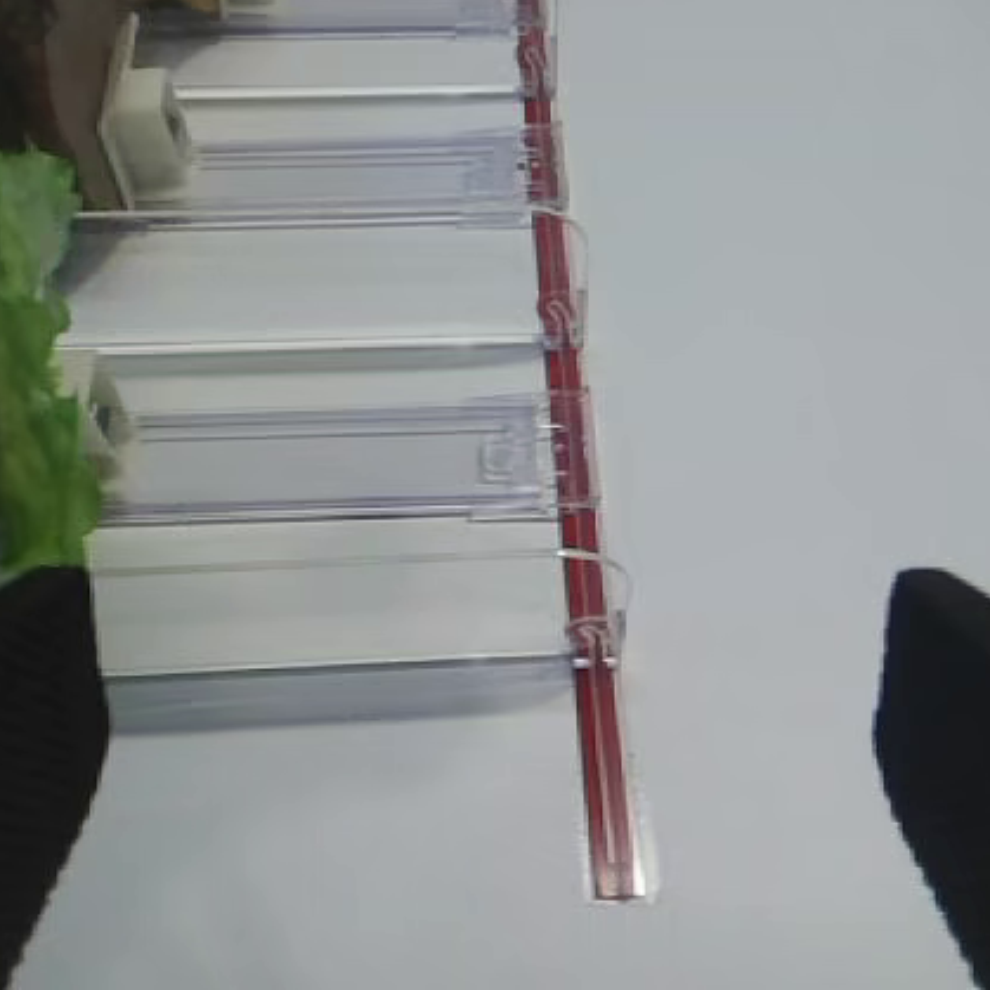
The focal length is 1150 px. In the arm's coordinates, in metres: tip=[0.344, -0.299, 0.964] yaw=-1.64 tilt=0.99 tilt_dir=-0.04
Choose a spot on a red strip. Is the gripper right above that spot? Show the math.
Red strip: at (596, 681)
Where the gripper would land: (523, 931)
Offset right in the image ≈ 0.019 m
Offset up in the image ≈ 0.057 m
Image right, in the arm's axes = (cos(yaw), sin(yaw)) = (cos(-1.64), sin(-1.64)) = (-0.069, -0.998)
Image up, in the arm's axes = (-sin(yaw), cos(yaw)) = (0.998, -0.069)
Move = offset right * image right + offset up * image up = 0.019 * (-0.069, -0.998) + 0.057 * (0.998, -0.069) = (0.056, -0.023) m
New position = tip + move = (0.344, -0.299) + (0.056, -0.023) = (0.400, -0.322) m
Length of the move = sqrt(0.056^2 + (-0.023)^2) = 0.061 m
Lined up (within 0.02 m)? 0.061 >= 0.02, so no
